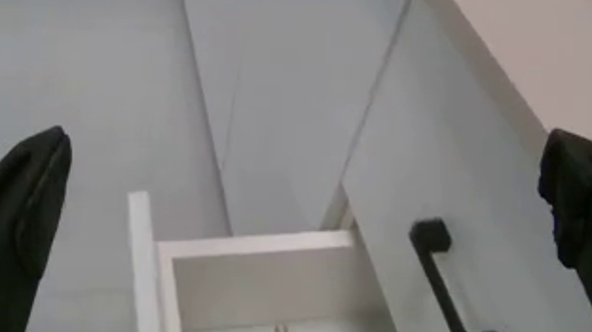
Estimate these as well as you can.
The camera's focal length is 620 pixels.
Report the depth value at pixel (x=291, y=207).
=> 734mm
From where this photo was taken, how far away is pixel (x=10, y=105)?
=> 1356mm
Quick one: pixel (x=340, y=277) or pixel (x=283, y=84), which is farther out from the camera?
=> Pixel (x=283, y=84)
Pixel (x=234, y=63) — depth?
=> 1061mm
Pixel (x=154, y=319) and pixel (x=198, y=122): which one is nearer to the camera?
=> Pixel (x=154, y=319)
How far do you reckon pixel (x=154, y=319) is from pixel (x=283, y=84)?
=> 391mm
